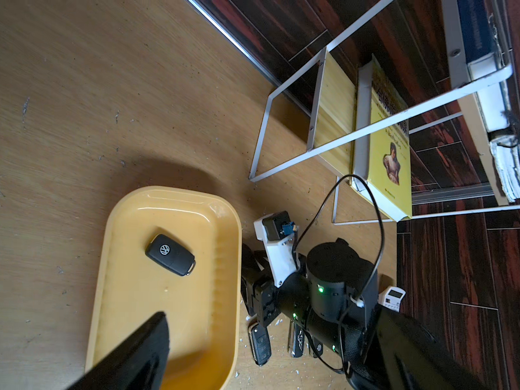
To blur out the car key @ (164, 251) for privacy, which half of the image can stay sharp, right or left?
a. left
b. right
b
In the picture, is moving to the car key @ (164, 251) from the centre a move towards or away from the left edge?
a. away from
b. towards
b
